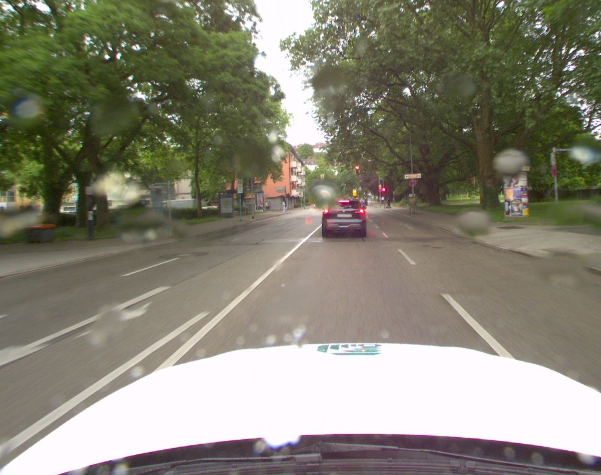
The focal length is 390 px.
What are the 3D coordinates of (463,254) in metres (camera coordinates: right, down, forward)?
(4.50, 0.48, 10.47)

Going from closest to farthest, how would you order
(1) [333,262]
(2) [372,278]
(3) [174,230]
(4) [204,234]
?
(2) [372,278]
(1) [333,262]
(4) [204,234]
(3) [174,230]

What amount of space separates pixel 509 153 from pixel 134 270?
85.1 feet

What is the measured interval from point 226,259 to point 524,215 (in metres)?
16.1

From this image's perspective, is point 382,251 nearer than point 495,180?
Yes

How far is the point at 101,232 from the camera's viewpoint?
2196 centimetres

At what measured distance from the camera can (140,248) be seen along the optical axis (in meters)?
16.5

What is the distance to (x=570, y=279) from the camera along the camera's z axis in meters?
6.67

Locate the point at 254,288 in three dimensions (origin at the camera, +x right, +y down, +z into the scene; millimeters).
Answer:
(-755, 854, 7189)

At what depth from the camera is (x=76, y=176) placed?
83.0 ft

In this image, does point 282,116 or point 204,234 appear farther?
point 282,116

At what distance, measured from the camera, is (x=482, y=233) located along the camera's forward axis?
15.9 metres

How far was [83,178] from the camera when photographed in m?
25.5

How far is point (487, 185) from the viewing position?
26.7 m

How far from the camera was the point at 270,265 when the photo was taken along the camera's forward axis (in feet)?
31.0

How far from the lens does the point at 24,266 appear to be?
12.0 meters

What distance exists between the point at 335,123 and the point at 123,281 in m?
27.7

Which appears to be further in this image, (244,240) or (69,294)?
(244,240)

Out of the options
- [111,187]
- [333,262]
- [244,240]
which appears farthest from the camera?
[111,187]

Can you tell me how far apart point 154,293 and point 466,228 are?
15017mm

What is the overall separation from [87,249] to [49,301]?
10.7 m

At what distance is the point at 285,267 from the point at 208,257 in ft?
12.2

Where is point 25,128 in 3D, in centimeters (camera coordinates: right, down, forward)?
(-1347, -545, 2077)
